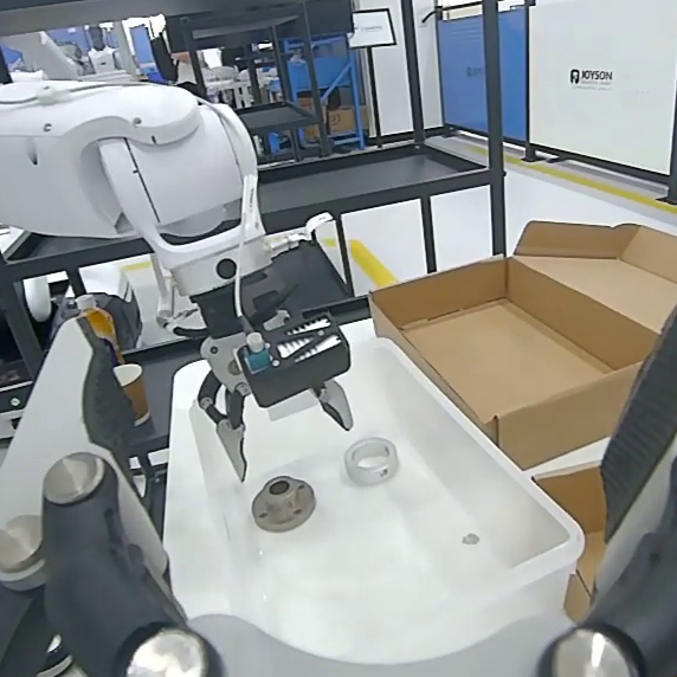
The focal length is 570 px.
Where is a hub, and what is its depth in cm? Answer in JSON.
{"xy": [288, 501], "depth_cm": 47.8}
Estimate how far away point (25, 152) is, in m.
0.379
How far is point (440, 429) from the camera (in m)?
0.482
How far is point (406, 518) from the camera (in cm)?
45.7
